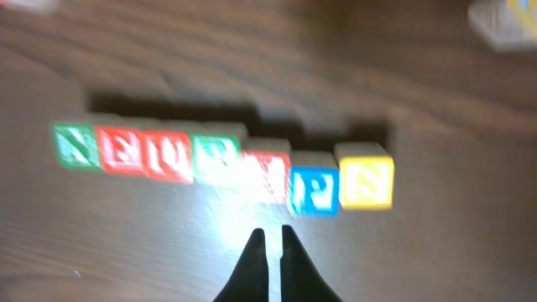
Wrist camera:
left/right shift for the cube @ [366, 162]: Right: 2.3 in
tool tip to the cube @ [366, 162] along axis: 2.7 in
